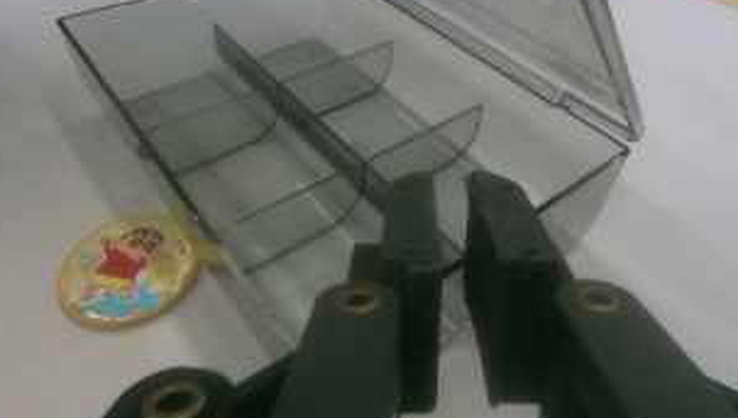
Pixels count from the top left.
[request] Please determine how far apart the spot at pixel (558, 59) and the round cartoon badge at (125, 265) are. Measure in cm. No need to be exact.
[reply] ~16 centimeters
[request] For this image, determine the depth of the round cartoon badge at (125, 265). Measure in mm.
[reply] 180 millimeters or so.
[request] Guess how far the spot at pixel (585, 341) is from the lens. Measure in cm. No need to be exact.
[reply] Looks like 6 centimeters.
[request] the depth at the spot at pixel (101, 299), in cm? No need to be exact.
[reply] Around 17 centimeters.
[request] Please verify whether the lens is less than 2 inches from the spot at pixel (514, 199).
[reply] no
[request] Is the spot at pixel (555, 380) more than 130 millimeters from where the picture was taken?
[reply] no
